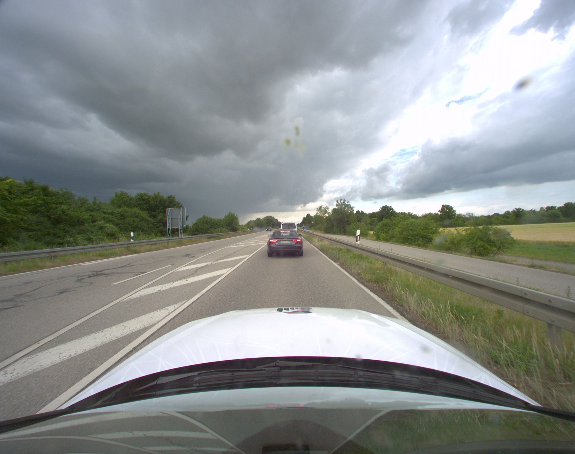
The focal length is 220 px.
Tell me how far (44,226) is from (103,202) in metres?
14.6

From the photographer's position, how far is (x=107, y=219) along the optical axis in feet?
77.9

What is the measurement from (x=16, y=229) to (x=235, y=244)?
1497cm

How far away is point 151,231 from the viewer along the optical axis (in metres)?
30.6

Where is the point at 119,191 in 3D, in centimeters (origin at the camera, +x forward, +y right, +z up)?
(3241, -2595, 514)

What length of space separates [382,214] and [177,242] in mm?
70104

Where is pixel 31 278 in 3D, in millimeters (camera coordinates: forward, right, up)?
(6810, -8230, -1648)

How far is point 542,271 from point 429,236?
893 cm

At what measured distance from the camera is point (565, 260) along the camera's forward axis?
11772 millimetres

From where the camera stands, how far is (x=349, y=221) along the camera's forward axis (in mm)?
38330

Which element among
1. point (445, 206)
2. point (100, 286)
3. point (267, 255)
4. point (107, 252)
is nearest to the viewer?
point (100, 286)

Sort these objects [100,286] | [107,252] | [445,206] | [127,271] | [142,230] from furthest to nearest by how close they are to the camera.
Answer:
1. [445,206]
2. [142,230]
3. [107,252]
4. [127,271]
5. [100,286]

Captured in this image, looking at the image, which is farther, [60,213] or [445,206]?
[445,206]

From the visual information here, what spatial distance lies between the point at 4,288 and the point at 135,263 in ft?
12.3

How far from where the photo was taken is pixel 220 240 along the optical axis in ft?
87.5

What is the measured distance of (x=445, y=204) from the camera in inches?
3129

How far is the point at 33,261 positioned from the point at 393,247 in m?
18.4

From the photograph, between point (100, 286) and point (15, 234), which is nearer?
point (100, 286)

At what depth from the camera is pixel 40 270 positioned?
8.17m

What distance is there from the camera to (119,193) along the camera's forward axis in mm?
32659

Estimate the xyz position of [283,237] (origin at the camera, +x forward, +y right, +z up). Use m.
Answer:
(10.22, -0.39, -0.58)

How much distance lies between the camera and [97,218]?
2239 cm

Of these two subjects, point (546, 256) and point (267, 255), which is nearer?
point (267, 255)
